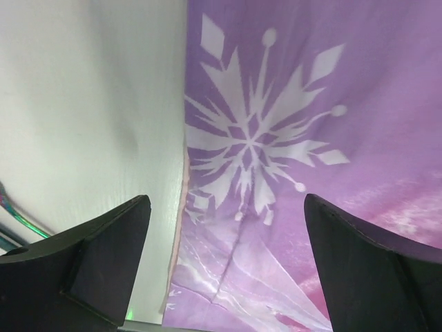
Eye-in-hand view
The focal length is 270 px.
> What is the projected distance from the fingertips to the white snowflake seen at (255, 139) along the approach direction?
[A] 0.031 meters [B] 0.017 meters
A
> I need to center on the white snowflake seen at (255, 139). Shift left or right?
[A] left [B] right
B
